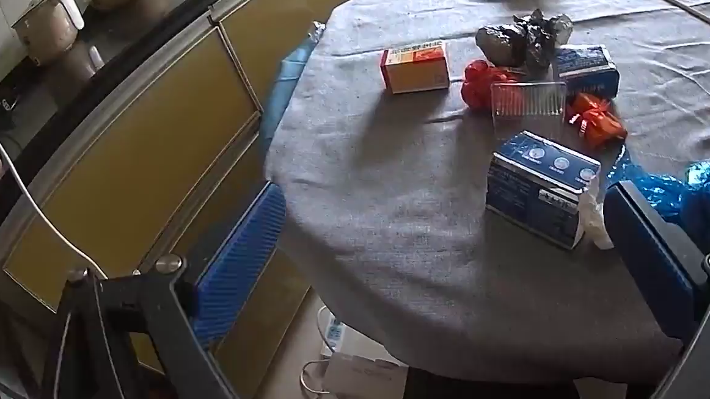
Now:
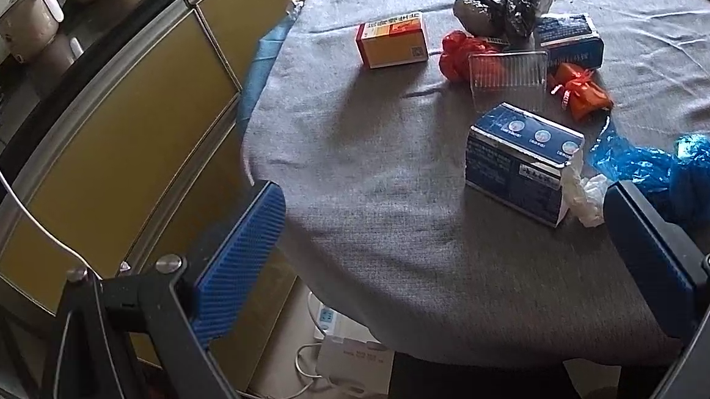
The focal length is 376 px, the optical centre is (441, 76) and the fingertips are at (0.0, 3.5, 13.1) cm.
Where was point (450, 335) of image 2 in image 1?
[468, 351]
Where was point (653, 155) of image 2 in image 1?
[665, 181]
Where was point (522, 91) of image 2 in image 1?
[542, 120]
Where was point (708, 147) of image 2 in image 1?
out of view
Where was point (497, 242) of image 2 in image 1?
[516, 263]
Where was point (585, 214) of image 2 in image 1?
[600, 237]
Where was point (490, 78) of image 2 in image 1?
[511, 106]
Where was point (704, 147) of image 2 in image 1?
out of view
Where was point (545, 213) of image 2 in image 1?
[562, 237]
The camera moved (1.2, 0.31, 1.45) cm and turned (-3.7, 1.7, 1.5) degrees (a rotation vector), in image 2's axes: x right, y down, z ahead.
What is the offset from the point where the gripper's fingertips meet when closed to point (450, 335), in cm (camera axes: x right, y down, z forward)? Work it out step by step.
Match in image 1: (468, 351)
Lens distortion: too large to triangulate
Estimated depth ≈ 22.4 cm
Right of the camera ≈ 0.6 cm
Down from the camera ≈ 18.7 cm
Offset = (right, down, depth) − fingertips = (0.6, 18.7, 22.4) − (0.0, 3.5, 13.1) = (0.6, 15.2, 9.3) cm
Between the fingers? no
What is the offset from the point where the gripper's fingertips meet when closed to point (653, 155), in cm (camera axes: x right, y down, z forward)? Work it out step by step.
Match in image 1: (665, 181)
Lens distortion: too large to triangulate
Estimated depth ≈ 26.1 cm
Right of the camera ≈ 16.9 cm
Down from the camera ≈ 6.3 cm
Offset = (right, down, depth) − fingertips = (16.9, 6.3, 26.1) − (0.0, 3.5, 13.1) = (16.9, 2.8, 13.0) cm
Between the fingers? no
